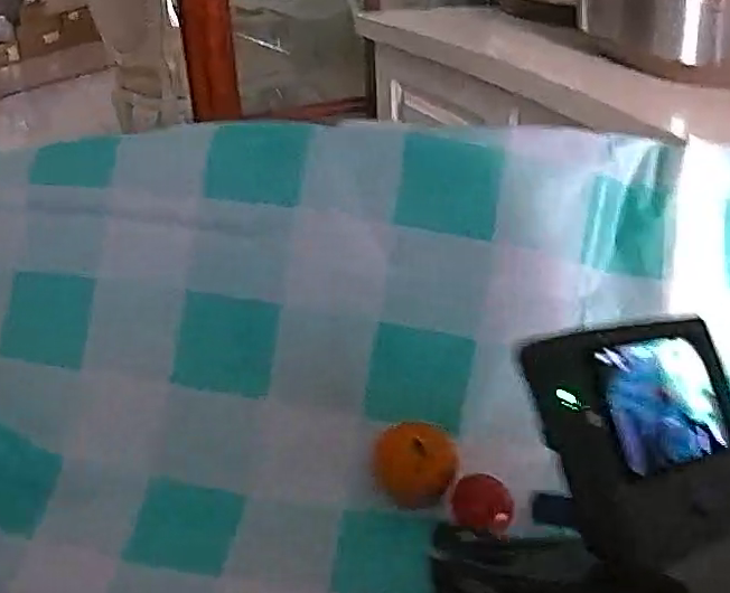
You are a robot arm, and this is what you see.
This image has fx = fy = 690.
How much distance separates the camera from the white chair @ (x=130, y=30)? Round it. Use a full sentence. From the lens, the white chair @ (x=130, y=30) is about 206 cm away.
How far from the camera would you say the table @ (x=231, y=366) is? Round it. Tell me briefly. Measured from the camera, the table @ (x=231, y=366) is 40 cm away.
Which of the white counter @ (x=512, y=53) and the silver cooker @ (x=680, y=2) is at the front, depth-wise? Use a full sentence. Of the white counter @ (x=512, y=53) and the silver cooker @ (x=680, y=2), the shallower in depth is the silver cooker.
